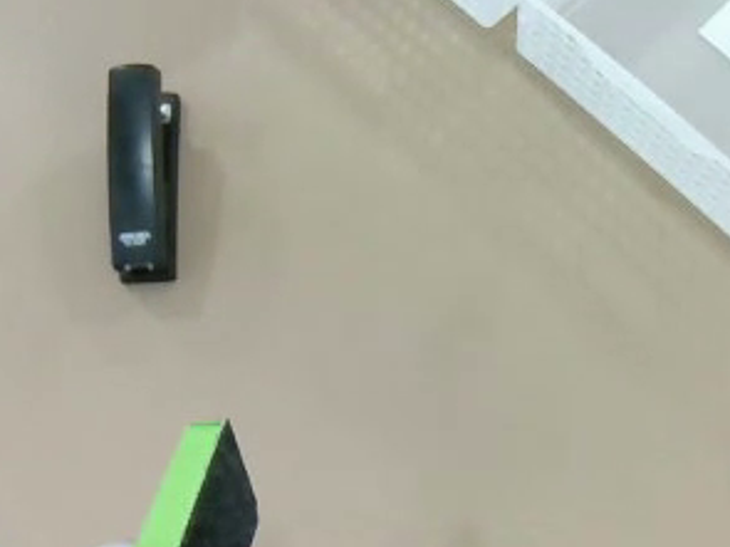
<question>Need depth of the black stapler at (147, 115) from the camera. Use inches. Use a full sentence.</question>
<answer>Along the camera's viewing axis, the black stapler at (147, 115) is 18.9 inches out.</answer>
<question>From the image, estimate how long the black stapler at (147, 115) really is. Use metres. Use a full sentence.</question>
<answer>The maximum extent of the black stapler at (147, 115) is roughly 0.119 metres.</answer>
